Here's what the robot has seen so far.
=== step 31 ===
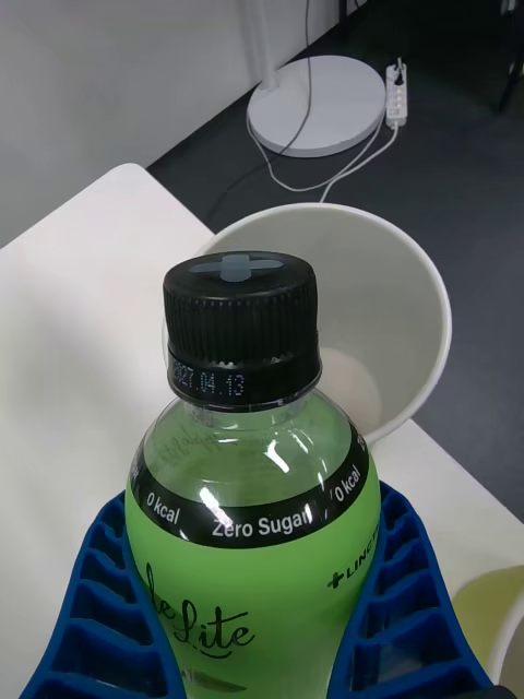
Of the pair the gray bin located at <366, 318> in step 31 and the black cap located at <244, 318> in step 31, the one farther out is the gray bin.
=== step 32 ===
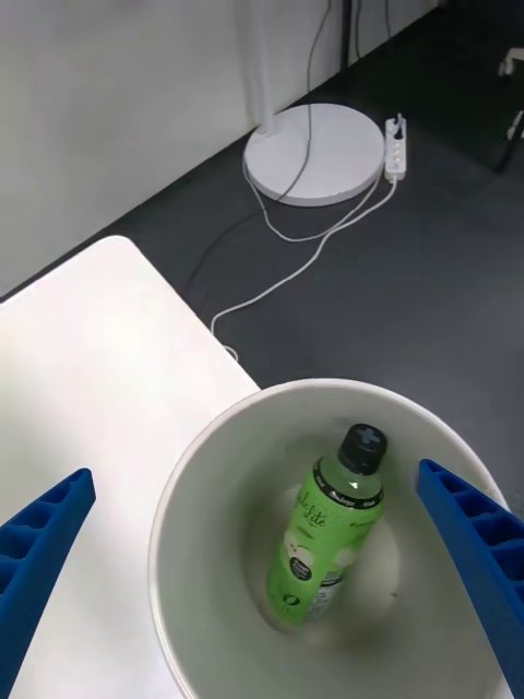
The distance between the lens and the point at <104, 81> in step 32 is 1.35m.
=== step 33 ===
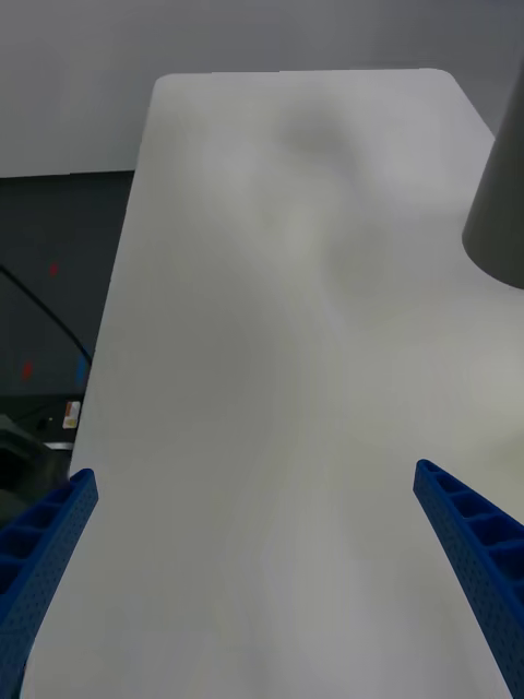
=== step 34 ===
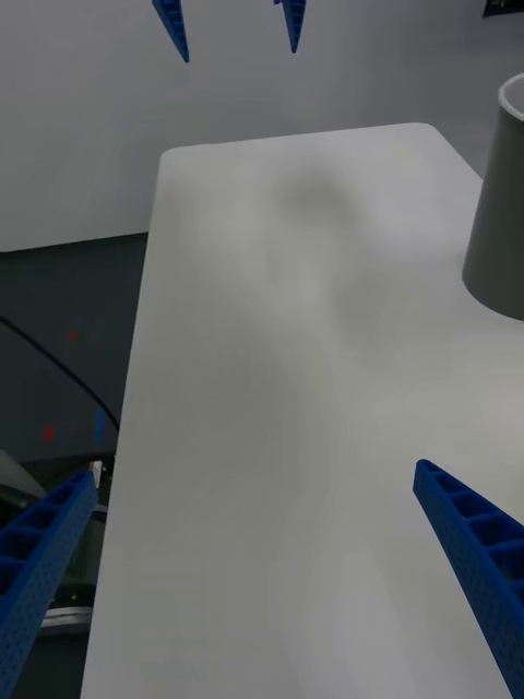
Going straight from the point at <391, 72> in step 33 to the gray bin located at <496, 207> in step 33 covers 0.58m.
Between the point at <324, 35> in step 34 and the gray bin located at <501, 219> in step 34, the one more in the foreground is the gray bin located at <501, 219> in step 34.
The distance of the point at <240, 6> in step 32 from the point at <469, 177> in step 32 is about 1.03m.
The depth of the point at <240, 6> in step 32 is 1.48m.
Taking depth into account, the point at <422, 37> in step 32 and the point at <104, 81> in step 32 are 1.65m apart.
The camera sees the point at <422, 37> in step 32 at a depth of 2.09m.
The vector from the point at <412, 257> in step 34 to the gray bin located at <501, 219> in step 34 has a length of 0.17m.
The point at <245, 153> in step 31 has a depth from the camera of 1.76m.
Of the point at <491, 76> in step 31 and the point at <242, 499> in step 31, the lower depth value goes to the point at <242, 499> in step 31.
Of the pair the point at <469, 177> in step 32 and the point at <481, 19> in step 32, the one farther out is the point at <481, 19> in step 32.
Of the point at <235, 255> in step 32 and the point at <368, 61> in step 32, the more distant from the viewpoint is the point at <368, 61> in step 32.
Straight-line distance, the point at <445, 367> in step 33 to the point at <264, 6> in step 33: 1.60m.
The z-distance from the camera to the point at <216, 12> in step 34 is 1.45m.
